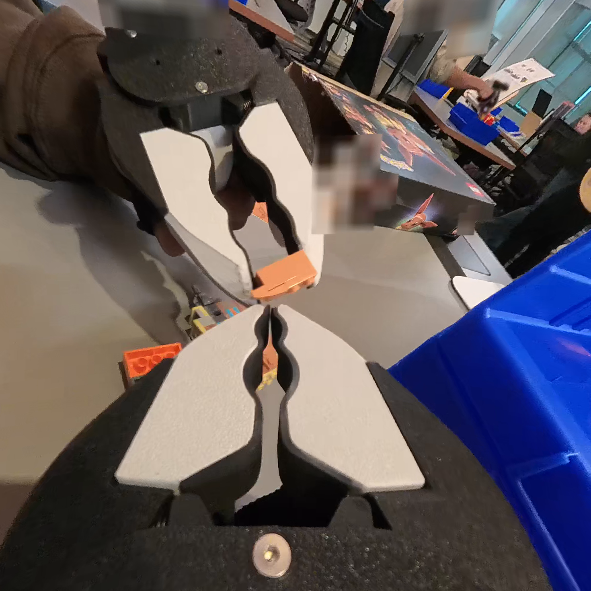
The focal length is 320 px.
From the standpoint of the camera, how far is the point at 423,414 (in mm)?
80

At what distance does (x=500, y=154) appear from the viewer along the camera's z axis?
8.371 feet

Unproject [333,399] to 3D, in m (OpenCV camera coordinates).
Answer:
(0.010, 0.028, 0.082)

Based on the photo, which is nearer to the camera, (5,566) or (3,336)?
(5,566)

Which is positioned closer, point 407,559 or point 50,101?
point 407,559

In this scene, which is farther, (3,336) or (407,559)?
(3,336)

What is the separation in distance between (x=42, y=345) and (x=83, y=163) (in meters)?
0.14

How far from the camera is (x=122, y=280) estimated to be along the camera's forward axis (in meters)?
0.22

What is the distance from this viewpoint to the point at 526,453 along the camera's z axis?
123mm

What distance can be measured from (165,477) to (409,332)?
325mm

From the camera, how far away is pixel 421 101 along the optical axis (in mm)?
2375

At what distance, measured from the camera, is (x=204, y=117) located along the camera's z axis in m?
0.17

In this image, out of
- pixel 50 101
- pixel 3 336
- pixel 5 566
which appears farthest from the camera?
pixel 50 101

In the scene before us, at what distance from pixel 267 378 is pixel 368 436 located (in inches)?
5.45

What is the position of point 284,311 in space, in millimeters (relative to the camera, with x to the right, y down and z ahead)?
(-4, 7, 119)

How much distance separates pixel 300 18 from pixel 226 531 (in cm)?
478.1

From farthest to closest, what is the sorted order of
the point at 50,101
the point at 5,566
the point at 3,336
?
the point at 50,101 → the point at 3,336 → the point at 5,566

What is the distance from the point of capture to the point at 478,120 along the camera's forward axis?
2.28 m

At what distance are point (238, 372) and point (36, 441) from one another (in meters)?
0.13

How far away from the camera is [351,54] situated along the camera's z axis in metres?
2.36

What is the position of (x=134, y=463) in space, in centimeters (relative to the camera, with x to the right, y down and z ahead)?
(-3.3, 3.5, 6.1)

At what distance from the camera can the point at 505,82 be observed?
8.554 feet

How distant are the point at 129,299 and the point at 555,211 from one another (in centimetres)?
219.8
